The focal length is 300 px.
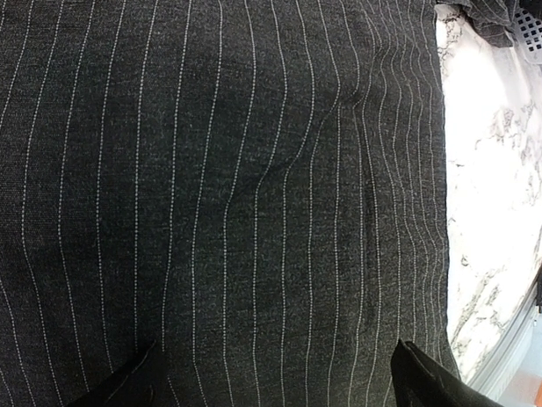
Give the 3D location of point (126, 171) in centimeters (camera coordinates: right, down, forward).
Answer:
(-4.7, -1.0, 8.9)

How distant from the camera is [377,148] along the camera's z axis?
0.439ft

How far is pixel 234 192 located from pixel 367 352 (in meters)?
0.103

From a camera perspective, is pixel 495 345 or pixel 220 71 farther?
pixel 495 345

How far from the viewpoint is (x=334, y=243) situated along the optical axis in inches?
4.84

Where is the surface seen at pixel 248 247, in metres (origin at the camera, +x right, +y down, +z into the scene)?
(-0.008, 0.016, 0.108)

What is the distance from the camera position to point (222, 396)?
10.1 cm

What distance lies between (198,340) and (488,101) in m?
0.291

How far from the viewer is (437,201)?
156mm

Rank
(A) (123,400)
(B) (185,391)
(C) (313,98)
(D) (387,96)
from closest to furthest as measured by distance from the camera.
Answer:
(A) (123,400), (B) (185,391), (C) (313,98), (D) (387,96)

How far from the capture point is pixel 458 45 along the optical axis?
191 millimetres

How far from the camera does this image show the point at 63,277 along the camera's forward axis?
0.260ft

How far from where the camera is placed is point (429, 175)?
15.3 centimetres

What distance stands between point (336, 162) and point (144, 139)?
0.254 feet

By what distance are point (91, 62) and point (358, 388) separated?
187 millimetres

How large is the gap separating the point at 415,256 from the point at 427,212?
0.086 ft

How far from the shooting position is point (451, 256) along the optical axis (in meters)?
0.170

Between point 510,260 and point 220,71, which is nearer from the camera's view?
point 220,71

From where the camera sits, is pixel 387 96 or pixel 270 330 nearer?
pixel 270 330

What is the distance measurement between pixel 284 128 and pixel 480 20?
0.841 ft

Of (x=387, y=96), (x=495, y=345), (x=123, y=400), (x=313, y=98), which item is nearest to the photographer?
(x=123, y=400)

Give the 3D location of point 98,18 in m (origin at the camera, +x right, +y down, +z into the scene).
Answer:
(-0.063, -0.067, 0.081)

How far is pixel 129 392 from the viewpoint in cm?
6.6
